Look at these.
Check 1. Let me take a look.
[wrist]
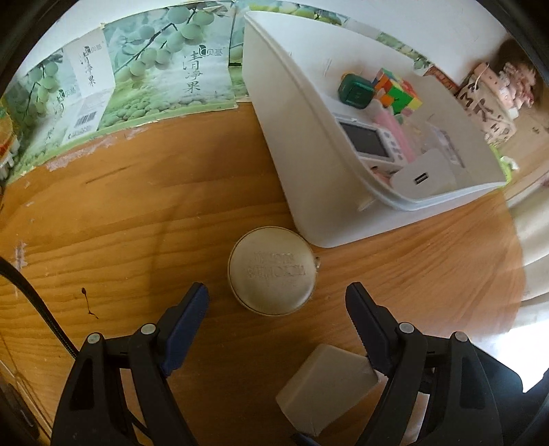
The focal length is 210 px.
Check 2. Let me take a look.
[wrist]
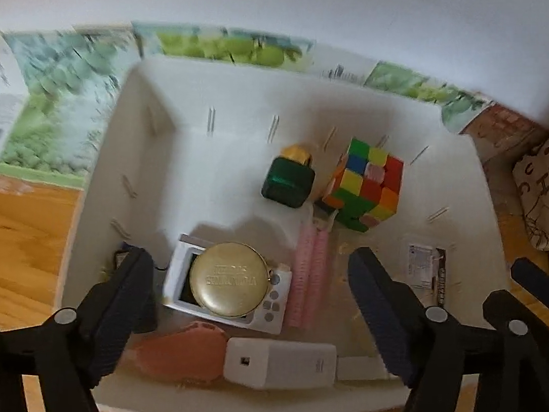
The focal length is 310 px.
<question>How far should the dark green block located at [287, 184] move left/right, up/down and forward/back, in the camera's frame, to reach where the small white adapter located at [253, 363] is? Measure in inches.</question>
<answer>left by 1.1 inches, down by 4.1 inches, back by 3.5 inches</answer>
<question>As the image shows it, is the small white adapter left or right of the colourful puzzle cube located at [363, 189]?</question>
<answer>left</answer>
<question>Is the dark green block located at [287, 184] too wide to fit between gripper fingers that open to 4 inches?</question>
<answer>nope</answer>
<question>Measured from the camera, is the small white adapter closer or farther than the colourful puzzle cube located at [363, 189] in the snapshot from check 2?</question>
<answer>closer</answer>
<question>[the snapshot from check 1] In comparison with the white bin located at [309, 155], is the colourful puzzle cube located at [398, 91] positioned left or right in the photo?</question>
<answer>right</answer>
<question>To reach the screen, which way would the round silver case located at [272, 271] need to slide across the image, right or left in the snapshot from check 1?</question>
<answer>right</answer>
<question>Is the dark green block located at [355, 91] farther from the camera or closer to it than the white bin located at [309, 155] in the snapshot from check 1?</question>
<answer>farther</answer>
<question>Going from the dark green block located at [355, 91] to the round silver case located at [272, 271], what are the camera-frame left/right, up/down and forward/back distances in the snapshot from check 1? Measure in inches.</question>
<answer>left by 3.8 inches, down by 7.4 inches, back by 3.2 inches</answer>
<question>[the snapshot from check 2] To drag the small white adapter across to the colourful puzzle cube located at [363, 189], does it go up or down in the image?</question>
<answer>up</answer>
